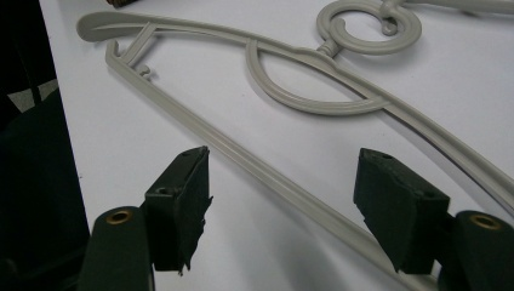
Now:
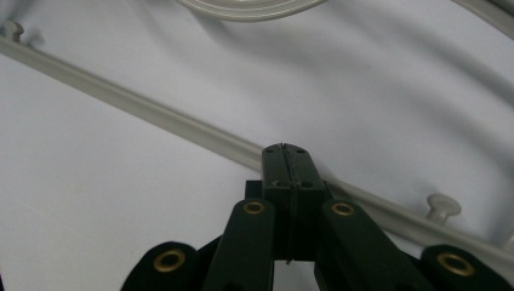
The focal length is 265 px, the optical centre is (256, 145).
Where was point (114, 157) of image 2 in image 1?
hidden
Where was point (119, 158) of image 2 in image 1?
hidden
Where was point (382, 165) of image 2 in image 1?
hidden
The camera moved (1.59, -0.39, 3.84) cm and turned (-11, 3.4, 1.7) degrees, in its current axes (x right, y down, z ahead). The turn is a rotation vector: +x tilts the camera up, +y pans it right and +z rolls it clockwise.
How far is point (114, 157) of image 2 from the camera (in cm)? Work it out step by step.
In image 1: hidden, so can't triangulate
Depth by eye ≈ 12.5 cm
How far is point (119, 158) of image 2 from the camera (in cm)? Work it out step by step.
In image 1: hidden, so can't triangulate
Depth by eye ≈ 12.5 cm
